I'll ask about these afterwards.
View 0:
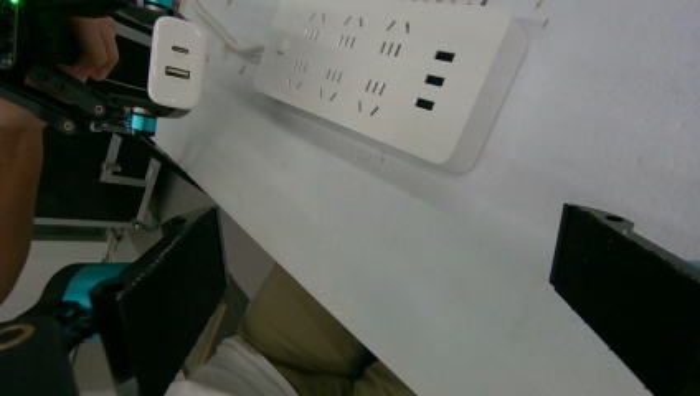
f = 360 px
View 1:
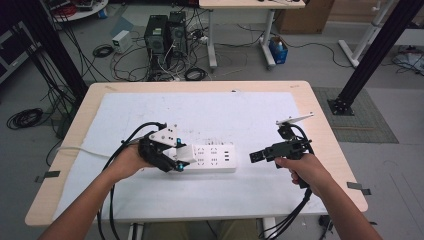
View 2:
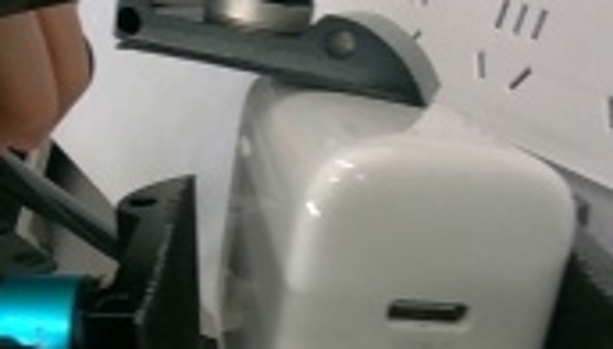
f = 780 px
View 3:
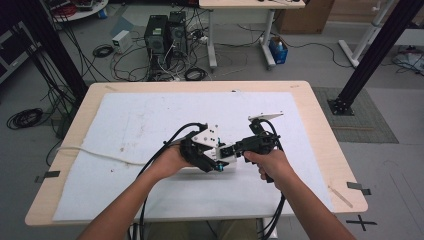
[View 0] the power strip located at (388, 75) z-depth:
0.223 meters.
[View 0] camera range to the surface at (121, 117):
0.226 meters.
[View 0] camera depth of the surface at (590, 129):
0.174 meters.
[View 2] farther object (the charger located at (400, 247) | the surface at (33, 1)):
The surface at (33, 1).
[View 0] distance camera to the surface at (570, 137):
0.179 meters.
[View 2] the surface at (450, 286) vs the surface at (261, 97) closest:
The surface at (450, 286).
